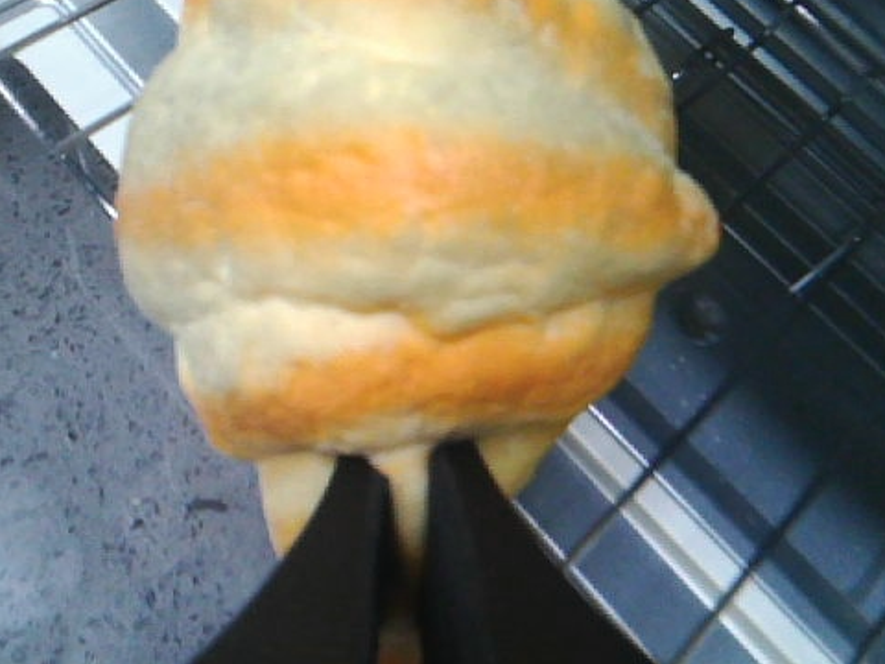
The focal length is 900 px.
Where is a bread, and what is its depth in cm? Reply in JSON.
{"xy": [412, 209], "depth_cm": 10.4}
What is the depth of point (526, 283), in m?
0.110
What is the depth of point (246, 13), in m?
0.118
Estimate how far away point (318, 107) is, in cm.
10.8
